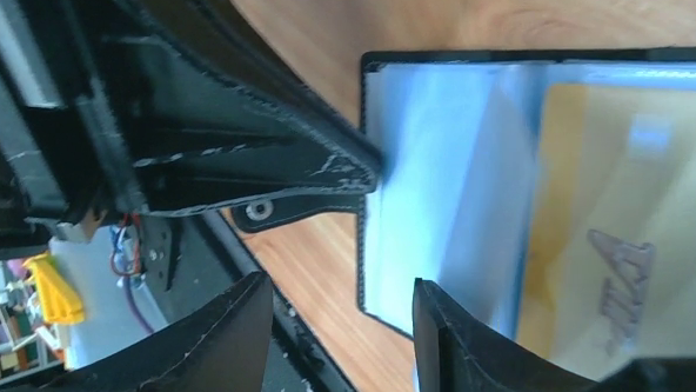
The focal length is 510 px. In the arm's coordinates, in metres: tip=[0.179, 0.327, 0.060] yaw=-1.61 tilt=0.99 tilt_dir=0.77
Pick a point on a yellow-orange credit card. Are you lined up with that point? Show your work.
Yellow-orange credit card: pixel (671, 163)
Spot straight below the gripper: (431, 255)
Error right in the picture ≈ 0.073 m
Error up in the picture ≈ 0.039 m
Picture right, in the arm's axes = (cos(yaw), sin(yaw)) = (cos(-1.61), sin(-1.61)) = (-0.039, -0.999)
Picture up, in the arm's axes = (-sin(yaw), cos(yaw)) = (0.999, -0.039)
Move = error right * picture right + error up * picture up = 0.073 * (-0.039, -0.999) + 0.039 * (0.999, -0.039) = (0.036, -0.074) m
Target = tip + move = (0.179, 0.327) + (0.036, -0.074) = (0.215, 0.253) m
Distance to move = sqrt(0.036^2 + (-0.074)^2) = 0.082 m
Lined up (within 0.02 m)? 0.082 >= 0.02, so no
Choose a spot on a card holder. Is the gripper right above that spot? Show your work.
Card holder: pixel (454, 104)
Spot straight below the gripper: (431, 255)
Error right in the picture ≈ 0.008 m
Error up in the picture ≈ 0.050 m
Picture right, in the arm's axes = (cos(yaw), sin(yaw)) = (cos(-1.61), sin(-1.61)) = (-0.039, -0.999)
Picture up, in the arm's axes = (-sin(yaw), cos(yaw)) = (0.999, -0.039)
Move = error right * picture right + error up * picture up = 0.008 * (-0.039, -0.999) + 0.050 * (0.999, -0.039) = (0.050, -0.010) m
Target = tip + move = (0.179, 0.327) + (0.050, -0.010) = (0.229, 0.317) m
Distance to move = sqrt(0.050^2 + (-0.010)^2) = 0.051 m
Lined up (within 0.02 m)? 0.051 >= 0.02, so no
